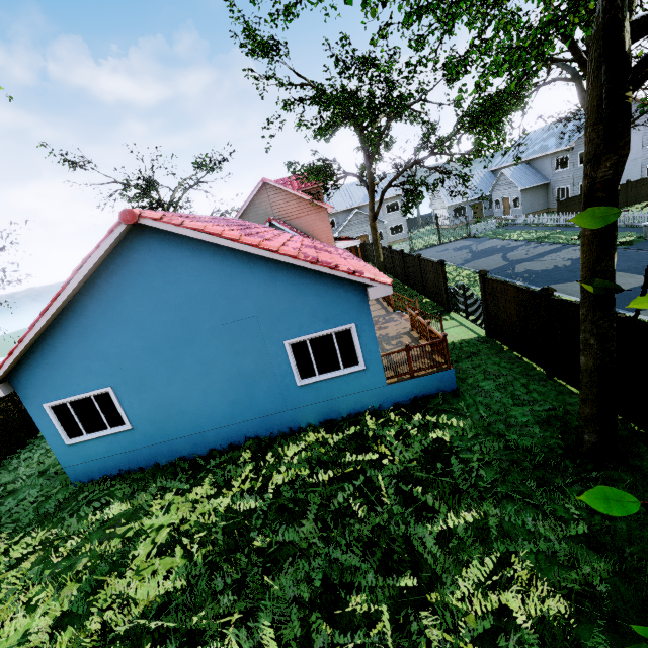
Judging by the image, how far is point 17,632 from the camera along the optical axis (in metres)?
6.07

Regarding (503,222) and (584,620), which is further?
(503,222)

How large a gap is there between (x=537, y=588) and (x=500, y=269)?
1997 cm

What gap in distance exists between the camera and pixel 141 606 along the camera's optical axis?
19.1ft

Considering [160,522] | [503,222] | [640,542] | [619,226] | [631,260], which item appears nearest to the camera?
[640,542]

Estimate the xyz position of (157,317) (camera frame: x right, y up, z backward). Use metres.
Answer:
(-4.39, 0.17, -8.53)

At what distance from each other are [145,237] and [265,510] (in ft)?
23.1

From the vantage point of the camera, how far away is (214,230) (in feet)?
25.5

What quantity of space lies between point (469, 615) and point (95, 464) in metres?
10.3

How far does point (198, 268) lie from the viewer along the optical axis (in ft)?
27.0

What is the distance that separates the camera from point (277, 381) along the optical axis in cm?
925

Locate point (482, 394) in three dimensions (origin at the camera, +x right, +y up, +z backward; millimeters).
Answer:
(4493, -1995, -9188)

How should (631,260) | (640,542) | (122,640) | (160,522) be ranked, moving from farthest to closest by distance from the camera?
(631,260) > (160,522) > (122,640) > (640,542)

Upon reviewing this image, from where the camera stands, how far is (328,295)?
859 cm

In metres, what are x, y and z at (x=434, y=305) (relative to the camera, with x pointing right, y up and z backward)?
(5.89, 1.00, -17.22)

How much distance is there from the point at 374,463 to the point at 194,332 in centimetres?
577

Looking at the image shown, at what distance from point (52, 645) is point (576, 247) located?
28.9m

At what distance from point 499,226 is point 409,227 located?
864 inches

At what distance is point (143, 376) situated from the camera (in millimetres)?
9000

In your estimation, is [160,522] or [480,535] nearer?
[480,535]

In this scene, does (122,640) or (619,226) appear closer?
(122,640)

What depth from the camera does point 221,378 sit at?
9.13 m

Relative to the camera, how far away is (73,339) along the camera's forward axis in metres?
8.59
